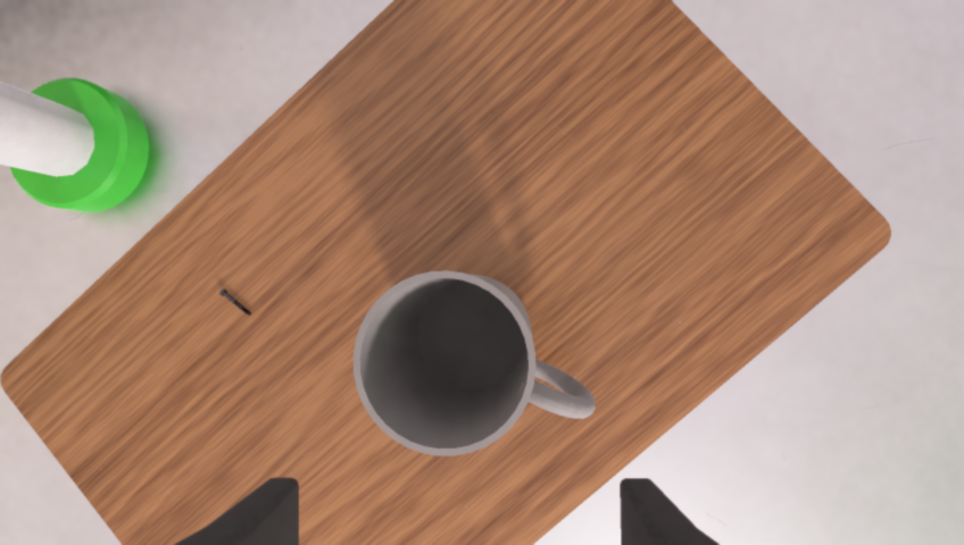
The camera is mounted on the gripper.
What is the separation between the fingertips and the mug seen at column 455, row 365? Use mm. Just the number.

200

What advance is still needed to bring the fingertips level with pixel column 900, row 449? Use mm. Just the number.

189

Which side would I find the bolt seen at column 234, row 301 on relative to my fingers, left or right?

left

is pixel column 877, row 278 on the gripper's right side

Yes.

